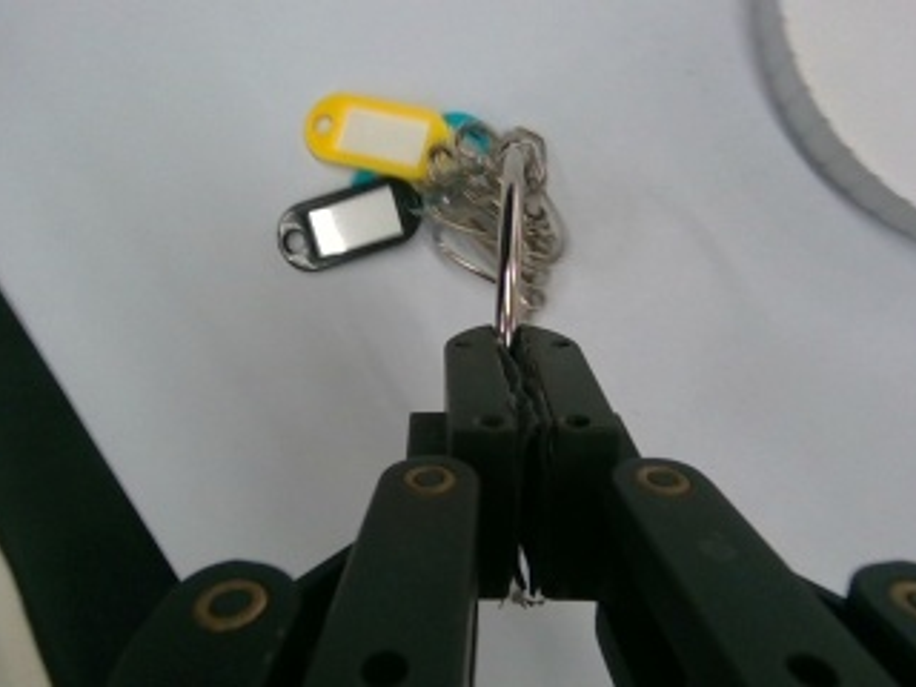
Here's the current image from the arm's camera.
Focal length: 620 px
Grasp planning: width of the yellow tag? around 2.1 cm
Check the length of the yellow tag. around 4.0 cm
